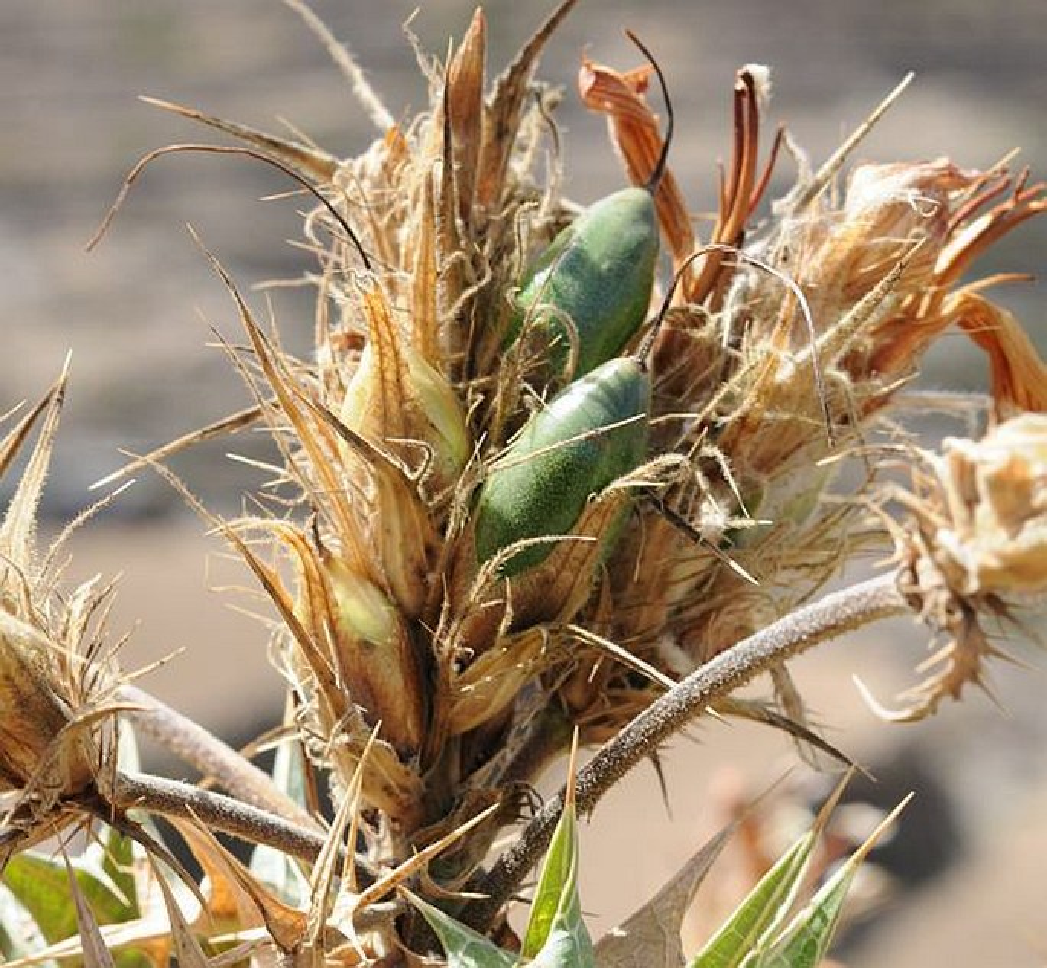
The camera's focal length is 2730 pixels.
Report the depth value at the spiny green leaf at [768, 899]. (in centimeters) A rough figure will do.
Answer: 24 centimeters
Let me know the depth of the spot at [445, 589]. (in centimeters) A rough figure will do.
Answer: 25 centimeters
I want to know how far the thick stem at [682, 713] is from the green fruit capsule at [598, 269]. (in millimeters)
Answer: 43 millimeters
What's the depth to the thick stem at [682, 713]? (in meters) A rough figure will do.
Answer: 0.24 meters
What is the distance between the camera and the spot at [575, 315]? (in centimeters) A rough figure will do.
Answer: 25 centimeters
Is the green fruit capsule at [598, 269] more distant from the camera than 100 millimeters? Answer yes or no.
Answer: Yes
